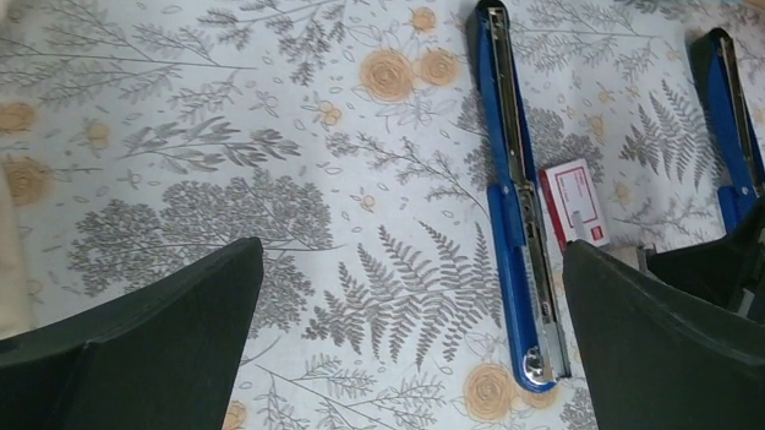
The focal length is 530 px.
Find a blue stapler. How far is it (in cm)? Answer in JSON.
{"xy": [539, 358], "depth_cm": 36.8}
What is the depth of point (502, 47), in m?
0.385
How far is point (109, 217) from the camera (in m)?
0.316
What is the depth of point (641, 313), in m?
0.097
